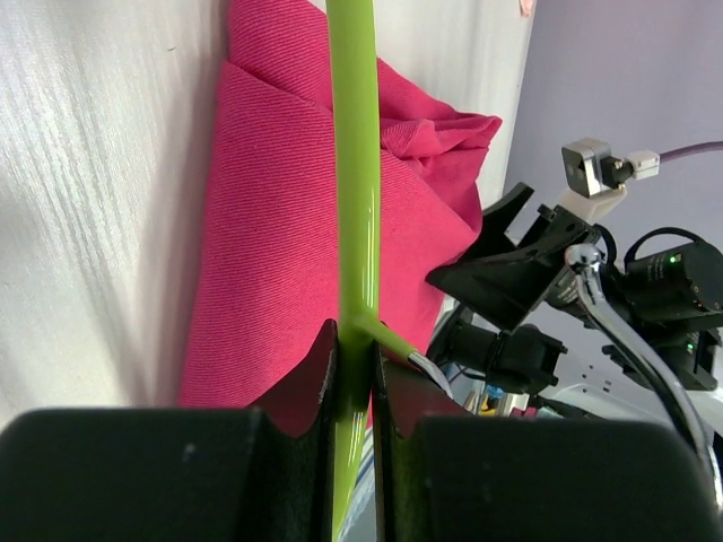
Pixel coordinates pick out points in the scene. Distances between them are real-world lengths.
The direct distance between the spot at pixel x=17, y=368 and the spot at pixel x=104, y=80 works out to 10 cm.
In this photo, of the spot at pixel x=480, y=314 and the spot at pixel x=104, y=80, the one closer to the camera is the spot at pixel x=104, y=80.
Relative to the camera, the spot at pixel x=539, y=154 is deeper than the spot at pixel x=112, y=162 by 62 cm.
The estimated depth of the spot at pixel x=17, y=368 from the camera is 15 cm.
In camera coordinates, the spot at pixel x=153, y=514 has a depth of 3 cm.
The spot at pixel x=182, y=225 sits 19 cm from the camera.
